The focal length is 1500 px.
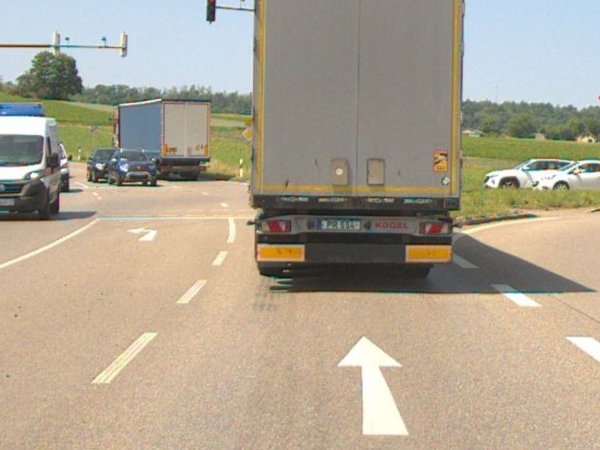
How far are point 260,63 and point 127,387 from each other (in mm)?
7659

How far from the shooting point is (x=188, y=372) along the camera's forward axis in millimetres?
11104

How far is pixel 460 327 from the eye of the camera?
47.6 feet

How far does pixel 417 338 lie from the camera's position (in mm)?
13381

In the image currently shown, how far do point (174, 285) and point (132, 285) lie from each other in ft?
1.70

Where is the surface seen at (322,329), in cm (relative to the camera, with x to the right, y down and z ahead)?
(22, 93, 1418)

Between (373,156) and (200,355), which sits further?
(373,156)

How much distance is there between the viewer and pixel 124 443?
833 cm

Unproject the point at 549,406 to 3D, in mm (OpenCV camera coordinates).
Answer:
(1627, 1128, 9689)

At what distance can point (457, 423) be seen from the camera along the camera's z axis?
9.06 metres

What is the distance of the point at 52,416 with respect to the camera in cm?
909

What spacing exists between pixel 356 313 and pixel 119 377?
5.19 meters

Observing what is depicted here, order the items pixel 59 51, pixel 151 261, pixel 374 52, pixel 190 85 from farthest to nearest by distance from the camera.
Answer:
pixel 190 85 > pixel 59 51 > pixel 151 261 > pixel 374 52

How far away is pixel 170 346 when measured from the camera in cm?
1266

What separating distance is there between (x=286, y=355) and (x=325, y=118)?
563cm

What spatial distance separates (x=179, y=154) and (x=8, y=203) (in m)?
40.2

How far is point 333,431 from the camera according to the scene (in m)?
8.72

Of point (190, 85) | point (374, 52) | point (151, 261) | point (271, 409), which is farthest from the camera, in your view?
point (190, 85)

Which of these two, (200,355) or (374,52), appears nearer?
(200,355)

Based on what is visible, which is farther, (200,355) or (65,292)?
(65,292)

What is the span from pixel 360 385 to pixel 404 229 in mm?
7564

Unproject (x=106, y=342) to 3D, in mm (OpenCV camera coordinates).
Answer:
(-1638, 947, 12910)

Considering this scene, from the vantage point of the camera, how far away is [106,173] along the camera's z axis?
74.6 m
